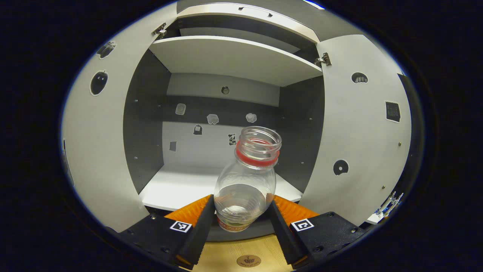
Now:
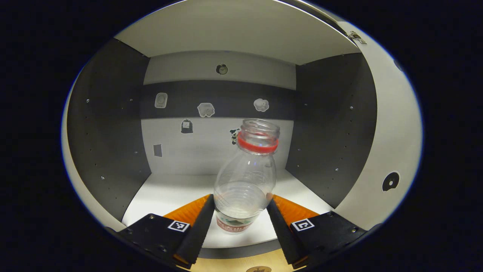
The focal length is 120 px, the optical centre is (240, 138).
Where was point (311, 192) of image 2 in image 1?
[286, 182]
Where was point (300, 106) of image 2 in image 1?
[281, 119]
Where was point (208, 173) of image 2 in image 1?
[211, 166]
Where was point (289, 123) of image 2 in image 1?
[272, 131]
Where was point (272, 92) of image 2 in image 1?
[260, 108]
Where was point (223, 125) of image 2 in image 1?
[224, 130]
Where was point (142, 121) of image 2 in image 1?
[164, 122]
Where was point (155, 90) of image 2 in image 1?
[175, 100]
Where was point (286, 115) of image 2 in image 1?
[269, 125]
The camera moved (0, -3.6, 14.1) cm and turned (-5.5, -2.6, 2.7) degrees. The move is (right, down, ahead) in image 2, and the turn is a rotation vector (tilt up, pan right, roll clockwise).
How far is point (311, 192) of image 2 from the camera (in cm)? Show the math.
Same point in image 1: (286, 182)
Lens distortion: too large to triangulate
Depth: about 27.6 cm
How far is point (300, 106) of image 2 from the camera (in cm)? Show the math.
Same point in image 1: (281, 119)
Lens distortion: too large to triangulate
Depth: about 34.2 cm
